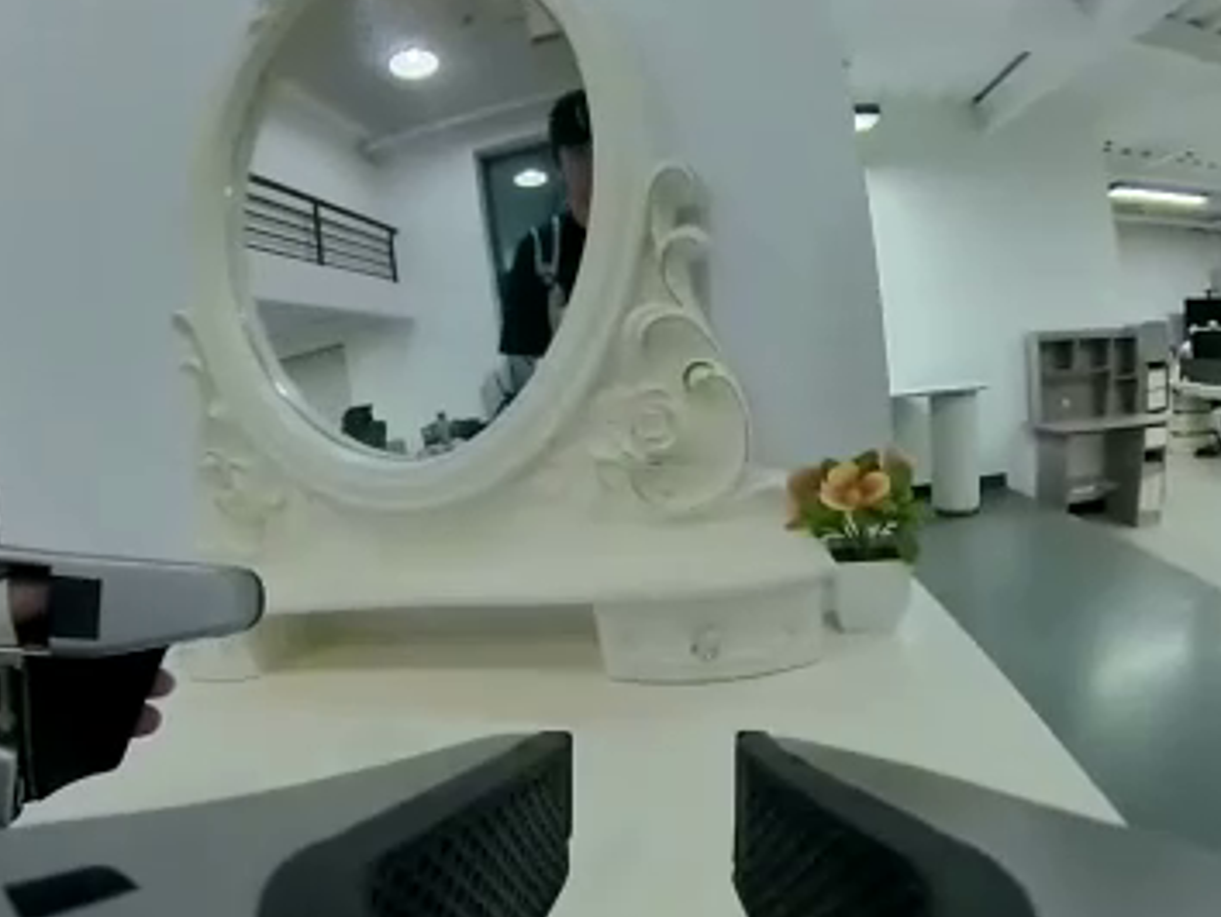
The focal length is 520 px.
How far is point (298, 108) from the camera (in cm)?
46.5
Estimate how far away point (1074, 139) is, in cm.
256.2
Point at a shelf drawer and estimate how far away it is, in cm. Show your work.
Position in the image: (701, 618)
Edge pixels: (601, 647), (827, 624)
Size in pixels = √((827 − 601)² + (647 − 624)²) = 227 px
Actual size ≈ 17.2 cm
Depth = focal length × actual size / size in pixels = 520 × 17.2 / 227 = 39.4 cm
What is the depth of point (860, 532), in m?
0.39
